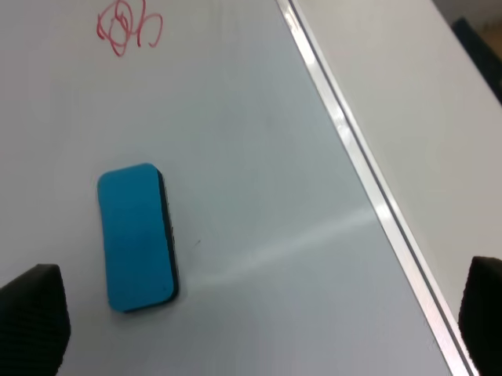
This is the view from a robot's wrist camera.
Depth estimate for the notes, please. 20.0 inches
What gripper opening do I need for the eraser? 2.2 inches
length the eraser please 4.9 inches
